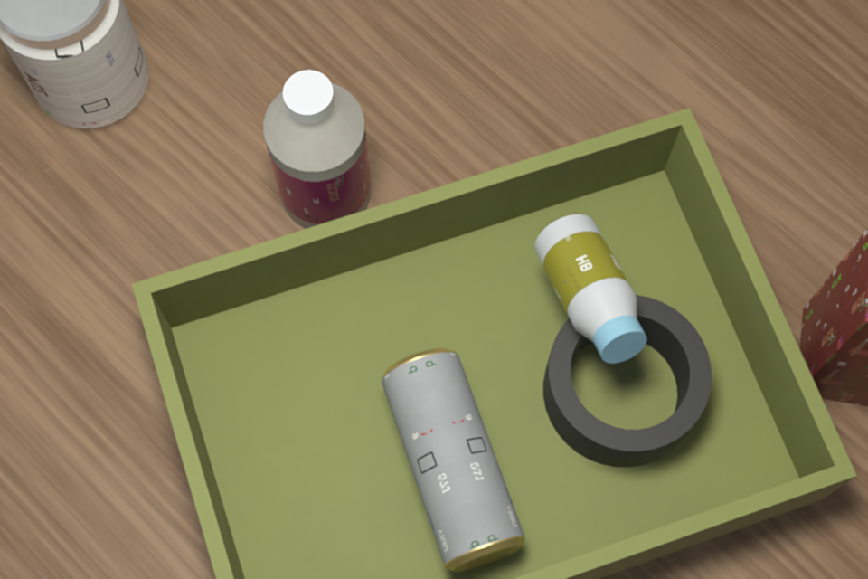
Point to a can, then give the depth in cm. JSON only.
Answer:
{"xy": [452, 460], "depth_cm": 83.5}

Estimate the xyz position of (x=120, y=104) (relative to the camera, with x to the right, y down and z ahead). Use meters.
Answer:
(-0.221, -0.130, 0.954)

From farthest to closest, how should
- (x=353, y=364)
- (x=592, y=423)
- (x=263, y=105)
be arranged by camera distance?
1. (x=263, y=105)
2. (x=353, y=364)
3. (x=592, y=423)

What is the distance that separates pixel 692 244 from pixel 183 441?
14.68 inches

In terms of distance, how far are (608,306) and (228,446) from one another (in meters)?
0.268

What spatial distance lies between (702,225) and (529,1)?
22.4cm

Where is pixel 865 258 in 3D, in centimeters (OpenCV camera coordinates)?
(24.9, -1.8, 78.2)

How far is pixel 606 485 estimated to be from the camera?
2.898 feet

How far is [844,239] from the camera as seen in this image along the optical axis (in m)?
0.945

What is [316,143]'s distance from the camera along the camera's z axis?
0.838 meters

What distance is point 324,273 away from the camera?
92.1 centimetres

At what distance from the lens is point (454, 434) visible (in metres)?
0.841

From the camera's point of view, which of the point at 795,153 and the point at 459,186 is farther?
the point at 795,153

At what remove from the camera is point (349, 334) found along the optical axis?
0.918 metres

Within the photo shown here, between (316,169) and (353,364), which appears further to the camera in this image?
(353,364)

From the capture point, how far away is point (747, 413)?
900 millimetres

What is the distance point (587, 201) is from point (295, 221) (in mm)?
205

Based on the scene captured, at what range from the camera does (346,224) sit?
2.844 ft
